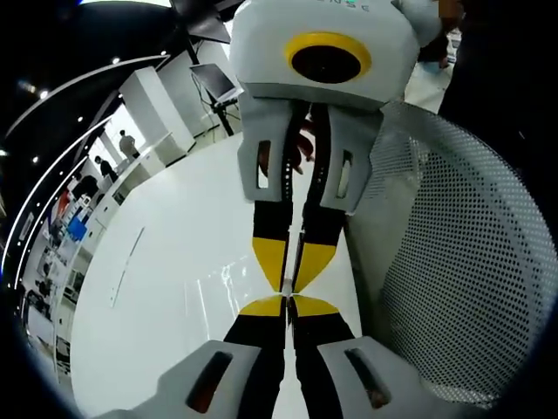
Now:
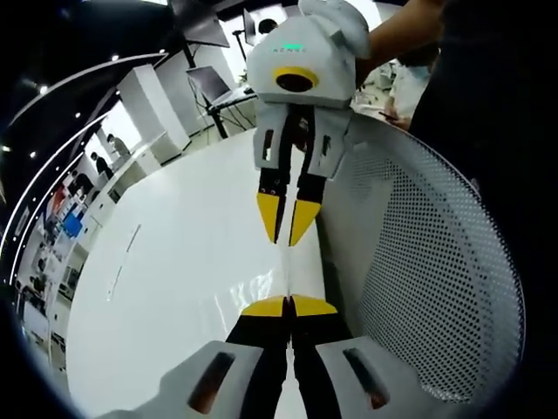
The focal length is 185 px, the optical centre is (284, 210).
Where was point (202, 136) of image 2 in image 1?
[207, 137]
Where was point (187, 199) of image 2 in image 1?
[193, 199]
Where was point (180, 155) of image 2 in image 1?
[185, 156]
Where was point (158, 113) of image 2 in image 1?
[161, 115]
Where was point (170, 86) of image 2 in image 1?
[173, 88]
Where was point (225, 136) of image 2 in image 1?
[231, 133]
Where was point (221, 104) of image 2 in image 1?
[227, 100]
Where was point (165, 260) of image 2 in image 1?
[169, 266]
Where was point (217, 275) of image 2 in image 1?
[228, 283]
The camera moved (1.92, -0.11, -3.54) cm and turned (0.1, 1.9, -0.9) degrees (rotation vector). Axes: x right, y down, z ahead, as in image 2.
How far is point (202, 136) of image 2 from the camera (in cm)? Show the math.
Same point in image 1: (207, 137)
Lens distortion: too large to triangulate
Depth ~ 405.4 cm
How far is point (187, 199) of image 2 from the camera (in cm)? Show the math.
Same point in image 1: (193, 199)
Lens distortion: too large to triangulate
Depth ~ 49.0 cm
